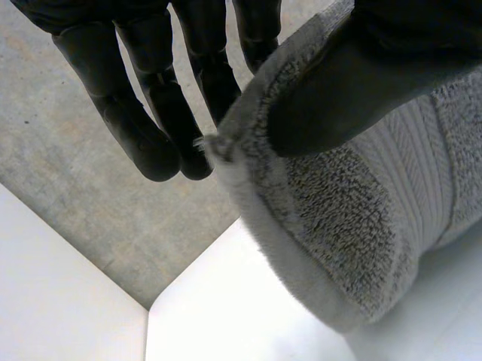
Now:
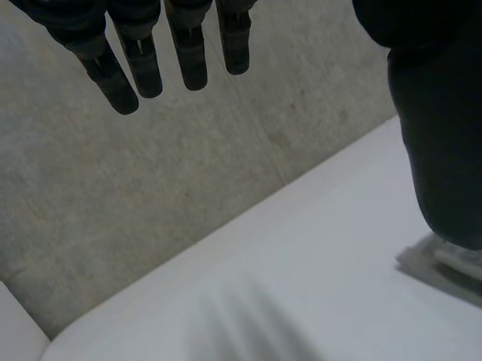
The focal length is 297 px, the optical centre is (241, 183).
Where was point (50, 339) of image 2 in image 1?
[147, 309]
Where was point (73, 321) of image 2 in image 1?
[159, 293]
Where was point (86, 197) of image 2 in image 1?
[147, 194]
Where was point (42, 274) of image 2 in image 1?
[128, 261]
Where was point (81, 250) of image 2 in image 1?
[153, 237]
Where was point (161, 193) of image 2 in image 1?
[205, 179]
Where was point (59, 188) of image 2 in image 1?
[125, 191]
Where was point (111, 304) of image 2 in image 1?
[187, 274]
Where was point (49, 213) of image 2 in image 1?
[122, 213]
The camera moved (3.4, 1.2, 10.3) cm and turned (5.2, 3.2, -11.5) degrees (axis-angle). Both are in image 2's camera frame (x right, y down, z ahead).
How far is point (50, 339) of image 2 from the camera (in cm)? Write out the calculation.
Same point in image 1: (147, 309)
Lens distortion: small
Without the rotation = (147, 309) rotated by (-5.2, -3.2, 11.5) degrees = (96, 320)
Parallax in x = 96 - 50 = 46 px
Pixels from centre = 96 - 241 = -145 px
Depth = (focal length * move right - pixels from centre * move ahead) / parallax = (297 * 3.4 - (-145) * 10.3) / 46 = (1009.8 - (-1493.5)) / 46 = 2503.3 / 46 = 54.4 cm
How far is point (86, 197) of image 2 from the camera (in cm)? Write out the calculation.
Same point in image 1: (147, 194)
Lens distortion: small
Without the rotation = (147, 194) rotated by (-5.2, -3.2, 11.5) degrees = (125, 200)
Parallax in x = 125 - 86 = 39 px
Pixels from centre = 125 - 241 = -116 px
Depth = (focal length * move right - pixels from centre * move ahead) / parallax = (297 * 3.4 - (-116) * 10.3) / 39 = (1009.8 - (-1194.8)) / 39 = 2204.6 / 39 = 56.5 cm
